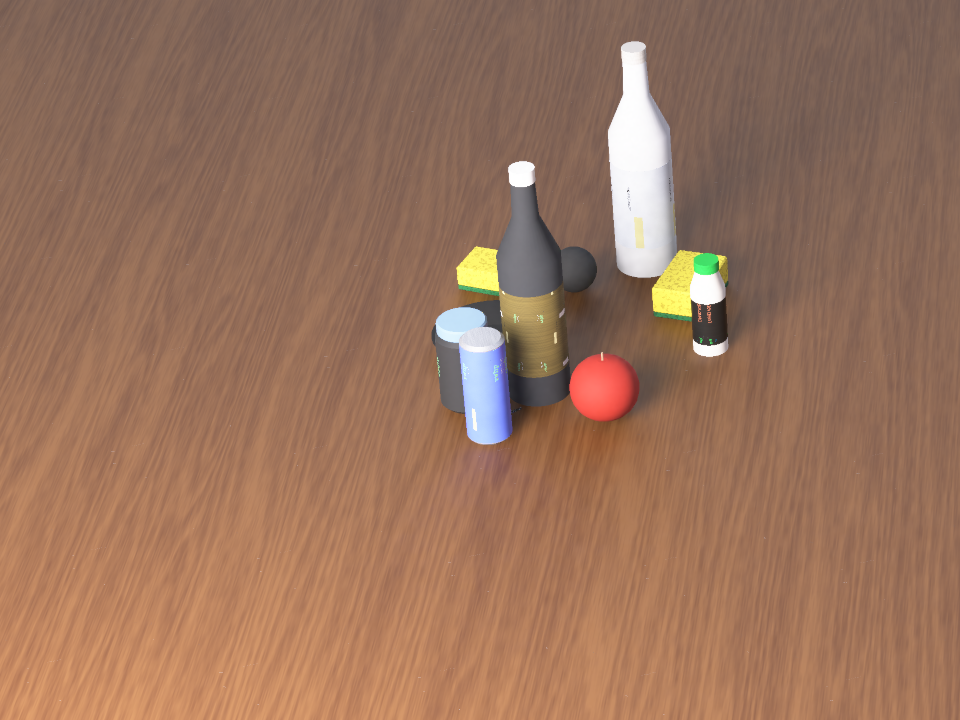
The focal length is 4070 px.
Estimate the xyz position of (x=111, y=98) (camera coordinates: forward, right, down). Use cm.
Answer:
(556.6, -50.4, -35.8)

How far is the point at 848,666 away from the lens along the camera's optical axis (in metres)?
4.314

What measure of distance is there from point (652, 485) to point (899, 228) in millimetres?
641

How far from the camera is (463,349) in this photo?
468.0 centimetres

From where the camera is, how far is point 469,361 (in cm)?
468.2

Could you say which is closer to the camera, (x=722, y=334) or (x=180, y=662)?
(x=180, y=662)

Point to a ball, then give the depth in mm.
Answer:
(577, 268), 4988 mm

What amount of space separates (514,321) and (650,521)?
0.323 metres

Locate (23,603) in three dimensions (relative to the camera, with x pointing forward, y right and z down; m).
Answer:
(4.535, -0.509, 0.271)

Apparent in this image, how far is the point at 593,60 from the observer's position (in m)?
5.552

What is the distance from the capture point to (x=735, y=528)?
4.553 metres

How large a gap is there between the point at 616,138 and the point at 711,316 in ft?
0.884

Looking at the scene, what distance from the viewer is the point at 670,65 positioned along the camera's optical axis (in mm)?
5522

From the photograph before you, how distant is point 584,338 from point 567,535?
0.426 m

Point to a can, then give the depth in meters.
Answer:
(485, 385), 4.693 meters

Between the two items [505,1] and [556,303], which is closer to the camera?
[556,303]

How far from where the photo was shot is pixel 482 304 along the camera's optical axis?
16.341 feet

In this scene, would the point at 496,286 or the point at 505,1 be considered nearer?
the point at 496,286

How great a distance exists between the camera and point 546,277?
4719 mm
